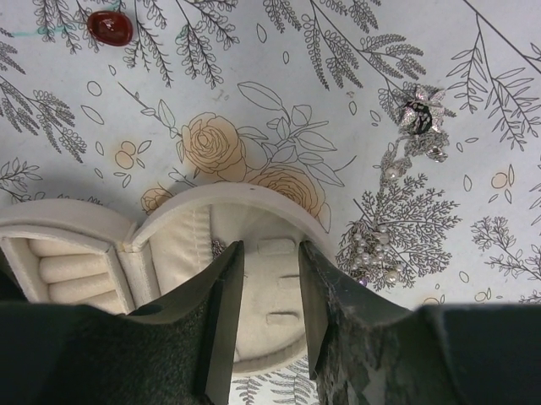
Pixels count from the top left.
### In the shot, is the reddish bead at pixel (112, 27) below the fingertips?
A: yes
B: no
B

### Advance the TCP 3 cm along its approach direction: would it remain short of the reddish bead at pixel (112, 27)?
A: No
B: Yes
B

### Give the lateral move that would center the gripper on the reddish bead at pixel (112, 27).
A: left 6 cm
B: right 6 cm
A

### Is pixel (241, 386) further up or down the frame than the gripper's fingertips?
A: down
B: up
A

